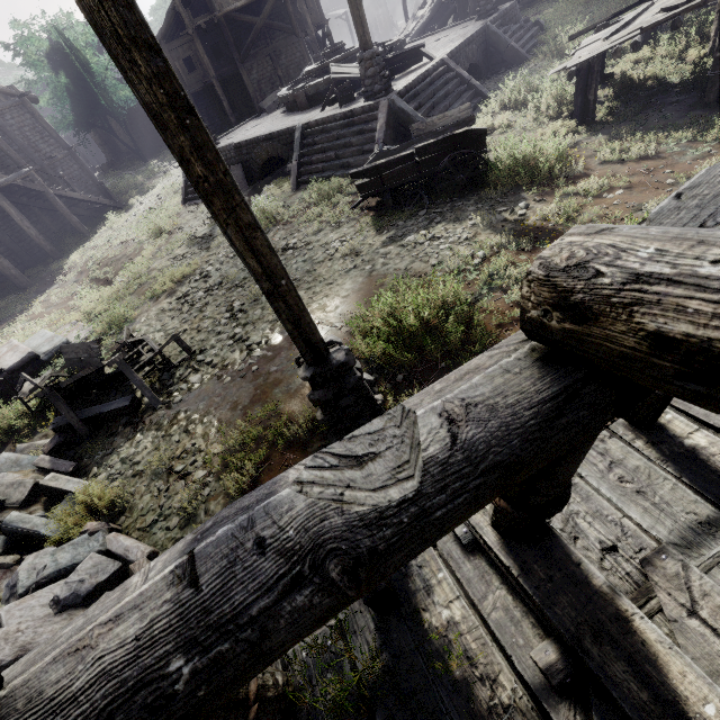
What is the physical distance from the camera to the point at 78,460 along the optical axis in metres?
6.24

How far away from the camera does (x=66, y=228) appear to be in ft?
71.0

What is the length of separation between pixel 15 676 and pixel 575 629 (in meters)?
2.91

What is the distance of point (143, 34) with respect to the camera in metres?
2.08

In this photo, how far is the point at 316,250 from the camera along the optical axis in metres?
8.89

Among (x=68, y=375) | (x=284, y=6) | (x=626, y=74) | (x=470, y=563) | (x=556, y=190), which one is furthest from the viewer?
(x=284, y=6)

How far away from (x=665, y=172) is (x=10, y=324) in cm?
2089

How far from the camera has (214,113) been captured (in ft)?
106

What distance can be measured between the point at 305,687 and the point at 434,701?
37.6 inches

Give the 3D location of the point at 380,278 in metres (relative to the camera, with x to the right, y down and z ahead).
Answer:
(0.40, -1.59, 7.00)

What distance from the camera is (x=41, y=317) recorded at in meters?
14.2

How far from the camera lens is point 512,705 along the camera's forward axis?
2.41 metres

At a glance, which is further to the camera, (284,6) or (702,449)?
(284,6)

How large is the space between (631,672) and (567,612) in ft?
1.30

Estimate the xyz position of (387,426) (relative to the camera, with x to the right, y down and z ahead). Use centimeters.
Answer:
(11, 27, 146)

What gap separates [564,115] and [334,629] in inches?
470

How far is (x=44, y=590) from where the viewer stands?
4.06 m

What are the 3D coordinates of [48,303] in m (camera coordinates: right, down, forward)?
(-13.16, -2.40, 15.23)

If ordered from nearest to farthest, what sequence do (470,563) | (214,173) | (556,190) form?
(214,173)
(470,563)
(556,190)

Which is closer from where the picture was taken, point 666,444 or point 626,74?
point 666,444

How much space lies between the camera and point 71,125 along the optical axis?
2964cm

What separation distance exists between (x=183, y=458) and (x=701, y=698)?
223 inches

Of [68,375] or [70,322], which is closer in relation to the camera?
[68,375]
